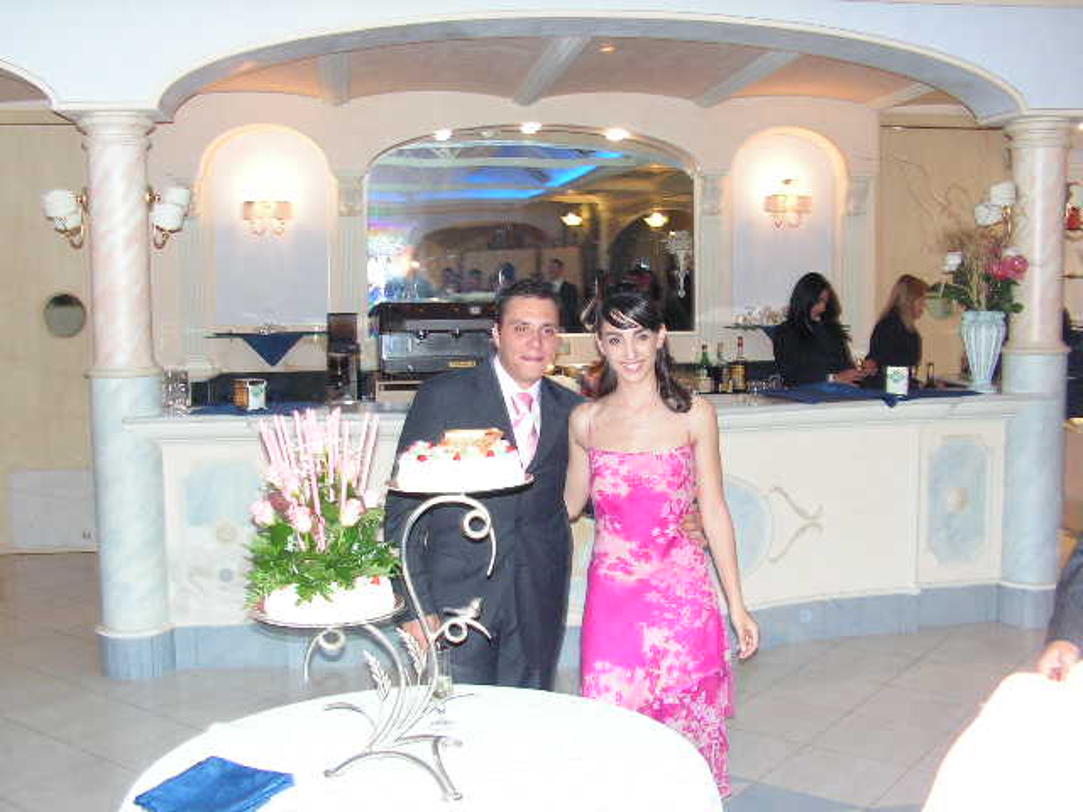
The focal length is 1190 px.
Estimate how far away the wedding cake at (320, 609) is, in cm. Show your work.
Opposite edges: (257, 614), (396, 598)
Actual size ≈ 28.6 cm
Size in the image = sqrt((396 - 257)^2 + (614 - 598)^2) = 140 px
Distance from the camera = focal length * actual size / size in the image = 1190 * 28.6 / 140 = 243.1 cm
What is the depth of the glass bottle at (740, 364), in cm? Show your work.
Opposite edges: (737, 335), (740, 392)
Actual size ≈ 28.7 cm
Size in the image = sqrt((740 - 737)^2 + (392 - 335)^2) = 57 px
Distance from the camera = focal length * actual size / size in the image = 1190 * 28.7 / 57 = 599.2 cm
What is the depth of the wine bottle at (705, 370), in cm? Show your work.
Opposite edges: (704, 342), (704, 393)
Actual size ≈ 29.1 cm
Size in the image = 393 - 342 = 51 px
Distance from the camera = focal length * actual size / size in the image = 1190 * 29.1 / 51 = 679.0 cm
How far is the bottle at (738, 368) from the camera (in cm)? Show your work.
Opposite edges: (737, 335), (740, 392)
Actual size ≈ 28.7 cm
Size in the image = sqrt((740 - 737)^2 + (392 - 335)^2) = 57 px
Distance from the camera = focal length * actual size / size in the image = 1190 * 28.7 / 57 = 599.2 cm
